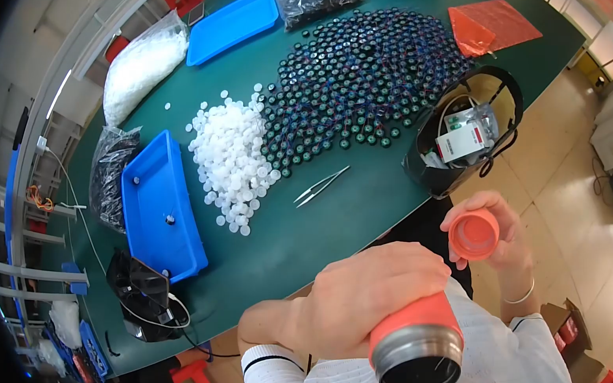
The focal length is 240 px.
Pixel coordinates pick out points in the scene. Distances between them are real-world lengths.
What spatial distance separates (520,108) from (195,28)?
100.5 cm

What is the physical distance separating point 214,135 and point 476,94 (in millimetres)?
551

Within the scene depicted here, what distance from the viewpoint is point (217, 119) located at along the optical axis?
1.760ft

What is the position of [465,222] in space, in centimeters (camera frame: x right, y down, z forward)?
(15.6, 3.3, 20.0)

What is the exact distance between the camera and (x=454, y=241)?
200 millimetres

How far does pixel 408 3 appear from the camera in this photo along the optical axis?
47.4cm

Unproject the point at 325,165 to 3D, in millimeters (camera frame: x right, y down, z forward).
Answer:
(37, -50, 465)

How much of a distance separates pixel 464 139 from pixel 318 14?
52.3 cm

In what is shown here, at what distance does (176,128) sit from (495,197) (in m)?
0.732

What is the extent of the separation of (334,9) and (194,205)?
62.3 centimetres

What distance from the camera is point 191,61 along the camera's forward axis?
624 mm

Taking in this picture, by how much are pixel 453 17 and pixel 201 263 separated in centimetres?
84.2

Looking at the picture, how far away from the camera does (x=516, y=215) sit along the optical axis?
7.11 inches

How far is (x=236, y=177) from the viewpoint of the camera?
0.479 m

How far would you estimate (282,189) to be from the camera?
18.81 inches

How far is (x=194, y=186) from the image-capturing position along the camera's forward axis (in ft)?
1.753

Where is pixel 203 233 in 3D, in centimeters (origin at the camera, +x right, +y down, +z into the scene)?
(-23.4, 9.6, 50.7)

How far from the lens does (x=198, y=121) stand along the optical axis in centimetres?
57.5
